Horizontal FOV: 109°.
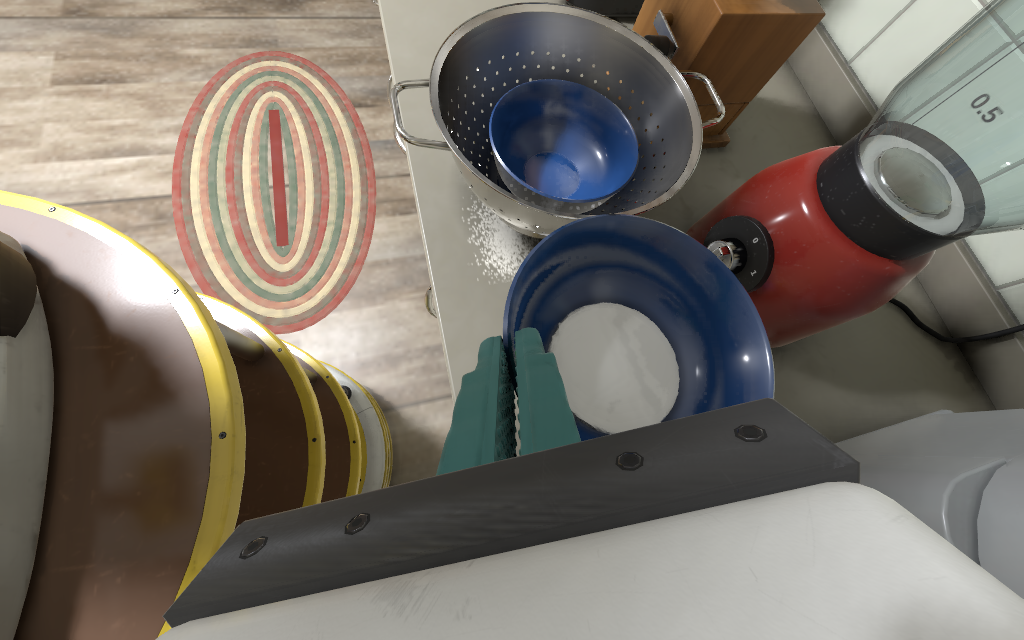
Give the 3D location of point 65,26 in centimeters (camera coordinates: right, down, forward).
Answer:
(-175.4, -115.3, 145.6)

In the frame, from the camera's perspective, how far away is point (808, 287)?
0.993 feet

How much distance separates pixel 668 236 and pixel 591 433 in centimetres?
12.5

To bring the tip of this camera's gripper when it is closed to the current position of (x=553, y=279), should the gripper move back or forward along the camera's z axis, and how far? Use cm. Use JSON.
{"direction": "forward", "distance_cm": 4.7}

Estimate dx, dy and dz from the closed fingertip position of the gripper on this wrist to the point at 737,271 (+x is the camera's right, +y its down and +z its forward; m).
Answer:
(0.200, -0.061, 0.146)

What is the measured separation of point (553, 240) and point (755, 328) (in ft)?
0.41

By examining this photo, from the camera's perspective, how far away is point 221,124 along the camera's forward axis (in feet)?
4.65

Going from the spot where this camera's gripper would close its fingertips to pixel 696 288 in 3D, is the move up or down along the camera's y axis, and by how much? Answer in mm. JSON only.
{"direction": "up", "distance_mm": 37}

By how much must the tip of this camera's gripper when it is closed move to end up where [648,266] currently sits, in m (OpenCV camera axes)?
(0.087, -0.052, 0.055)

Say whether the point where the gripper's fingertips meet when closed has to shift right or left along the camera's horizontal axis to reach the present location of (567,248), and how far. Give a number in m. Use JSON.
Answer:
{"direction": "right", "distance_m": 0.031}

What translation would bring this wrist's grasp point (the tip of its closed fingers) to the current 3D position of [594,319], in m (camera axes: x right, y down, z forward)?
(0.052, -0.018, 0.056)

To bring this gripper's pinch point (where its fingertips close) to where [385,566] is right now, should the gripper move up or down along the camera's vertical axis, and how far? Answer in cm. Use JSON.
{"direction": "down", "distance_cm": 2.1}

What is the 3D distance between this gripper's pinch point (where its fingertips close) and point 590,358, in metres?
0.07

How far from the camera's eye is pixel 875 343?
43.7cm

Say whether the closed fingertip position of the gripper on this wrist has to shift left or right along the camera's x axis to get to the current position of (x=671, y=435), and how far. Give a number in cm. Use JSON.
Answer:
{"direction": "right", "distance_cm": 2.8}

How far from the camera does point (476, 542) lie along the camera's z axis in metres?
0.06

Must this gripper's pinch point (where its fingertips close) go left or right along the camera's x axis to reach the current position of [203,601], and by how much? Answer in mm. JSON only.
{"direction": "left", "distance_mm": 51}

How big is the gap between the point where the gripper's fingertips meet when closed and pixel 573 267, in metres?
0.08

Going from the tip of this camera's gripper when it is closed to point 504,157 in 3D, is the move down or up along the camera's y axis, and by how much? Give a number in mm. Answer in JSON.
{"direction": "up", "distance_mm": 188}

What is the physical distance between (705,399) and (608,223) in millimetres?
121
